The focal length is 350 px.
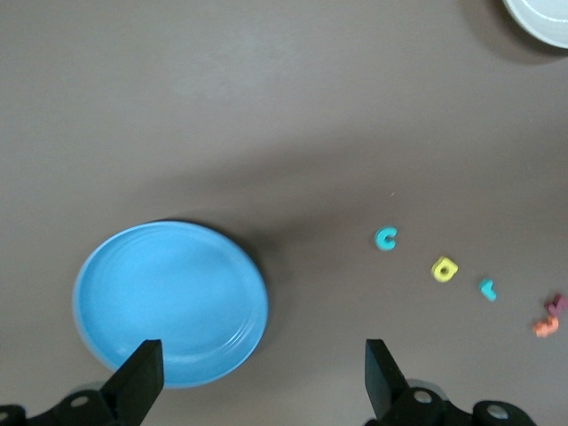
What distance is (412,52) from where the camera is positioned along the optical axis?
33.2 centimetres

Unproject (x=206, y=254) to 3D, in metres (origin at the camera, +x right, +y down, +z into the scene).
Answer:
(-0.085, 0.040, 0.364)

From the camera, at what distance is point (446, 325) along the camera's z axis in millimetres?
425

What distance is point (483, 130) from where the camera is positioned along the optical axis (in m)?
0.359

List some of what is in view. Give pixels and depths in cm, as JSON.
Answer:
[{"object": "blue plate", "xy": [169, 303], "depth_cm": 37.6}]

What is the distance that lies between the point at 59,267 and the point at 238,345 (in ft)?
0.686

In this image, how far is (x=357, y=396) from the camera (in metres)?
0.444

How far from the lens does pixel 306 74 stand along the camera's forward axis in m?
0.330

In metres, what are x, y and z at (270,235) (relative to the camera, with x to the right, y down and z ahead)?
(-0.018, 0.020, 0.372)

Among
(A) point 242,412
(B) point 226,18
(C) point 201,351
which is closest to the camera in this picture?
(B) point 226,18

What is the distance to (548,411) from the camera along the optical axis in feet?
1.576

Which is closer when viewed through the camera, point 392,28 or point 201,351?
point 392,28

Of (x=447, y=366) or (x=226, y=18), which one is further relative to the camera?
(x=447, y=366)

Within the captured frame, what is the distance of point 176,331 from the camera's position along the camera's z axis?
0.385m

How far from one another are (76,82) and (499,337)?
1.828 ft

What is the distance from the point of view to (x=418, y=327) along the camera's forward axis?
16.62 inches

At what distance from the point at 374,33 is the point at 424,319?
326 mm

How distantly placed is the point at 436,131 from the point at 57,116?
0.373 metres
